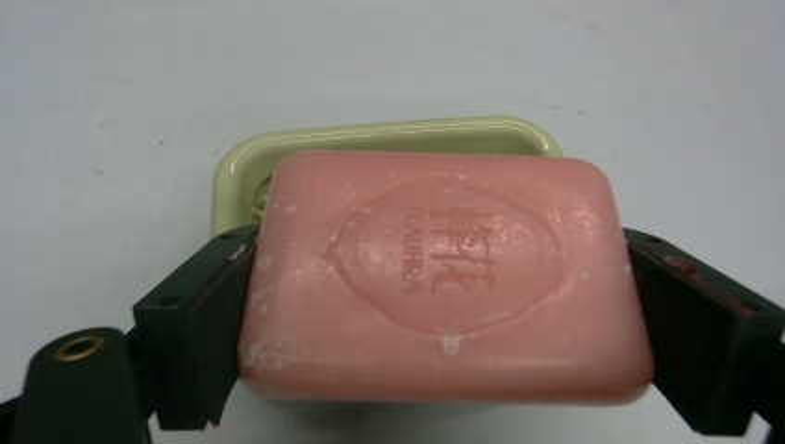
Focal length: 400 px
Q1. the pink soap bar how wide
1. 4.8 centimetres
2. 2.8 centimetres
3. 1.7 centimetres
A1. 1

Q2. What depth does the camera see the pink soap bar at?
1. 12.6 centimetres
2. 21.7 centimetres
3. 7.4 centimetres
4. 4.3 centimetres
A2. 3

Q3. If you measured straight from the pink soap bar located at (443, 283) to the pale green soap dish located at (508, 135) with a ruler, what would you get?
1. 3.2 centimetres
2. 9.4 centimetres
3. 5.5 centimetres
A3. 2

